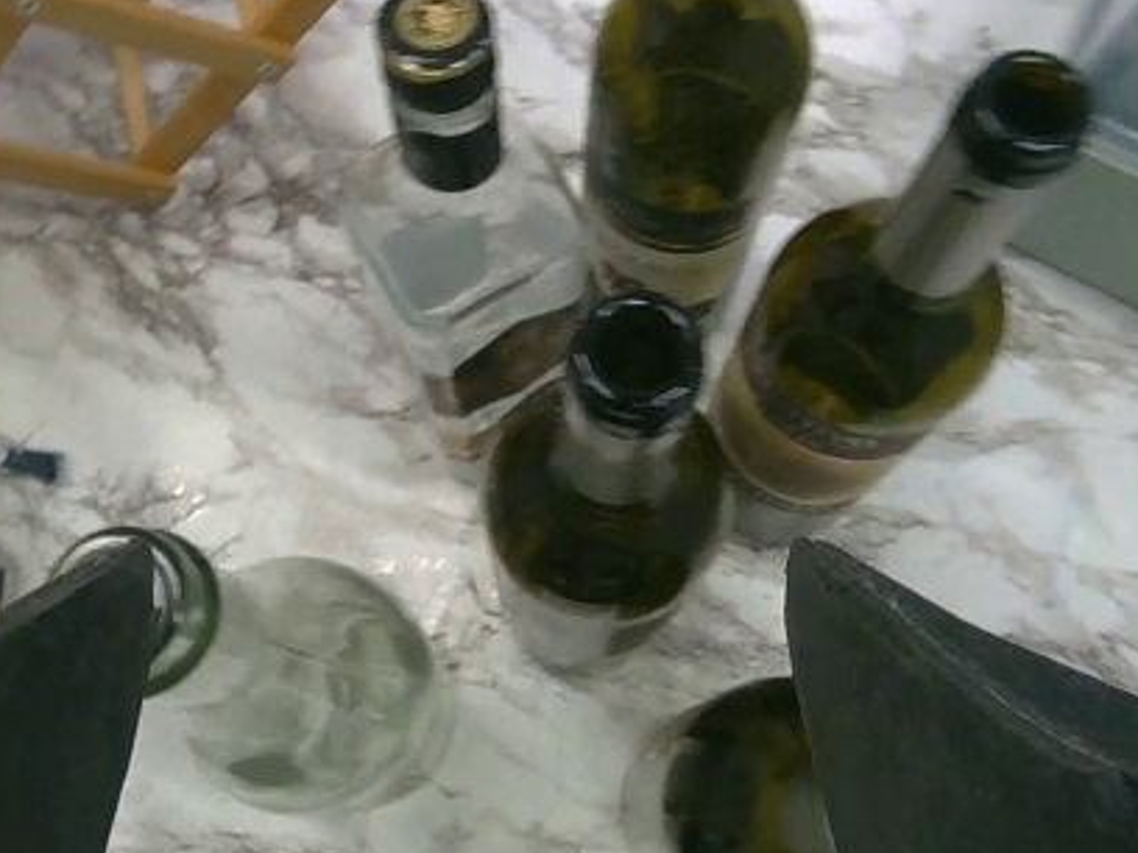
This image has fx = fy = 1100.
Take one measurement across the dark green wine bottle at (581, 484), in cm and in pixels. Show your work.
Real span ~ 7.0 cm
Edges: (482, 501), (724, 460)
Apparent span = sqrt((724 - 482)**2 + (501 - 460)**2) = 245 px
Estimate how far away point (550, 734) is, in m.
0.474
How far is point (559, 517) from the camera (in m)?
0.291
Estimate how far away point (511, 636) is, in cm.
48.6
